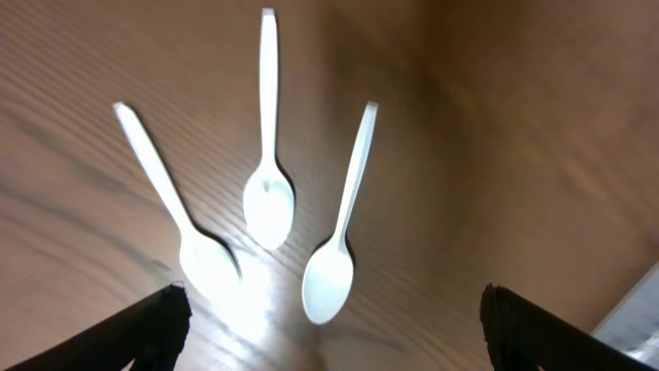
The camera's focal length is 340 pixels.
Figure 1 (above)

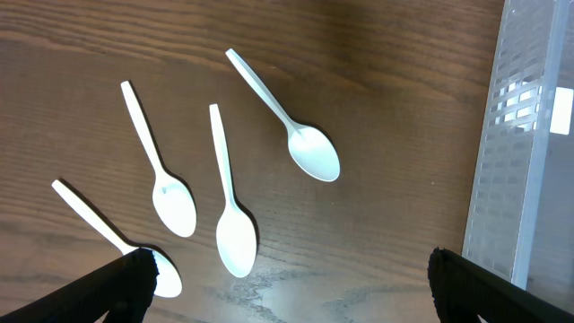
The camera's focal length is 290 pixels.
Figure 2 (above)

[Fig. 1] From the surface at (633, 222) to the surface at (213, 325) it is 13.7 inches.
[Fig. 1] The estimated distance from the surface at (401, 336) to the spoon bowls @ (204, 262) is 6.7 inches.
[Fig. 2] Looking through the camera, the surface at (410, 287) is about 10.9 inches away.
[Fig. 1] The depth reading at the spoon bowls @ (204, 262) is 10.2 inches.
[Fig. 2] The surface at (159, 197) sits 11.3 inches from the camera.
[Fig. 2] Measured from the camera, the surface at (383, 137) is 11.2 inches away.
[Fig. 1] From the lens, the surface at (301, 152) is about 9.7 inches away.
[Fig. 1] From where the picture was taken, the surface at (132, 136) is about 9.4 inches away.
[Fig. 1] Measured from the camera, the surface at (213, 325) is 10.6 inches away.
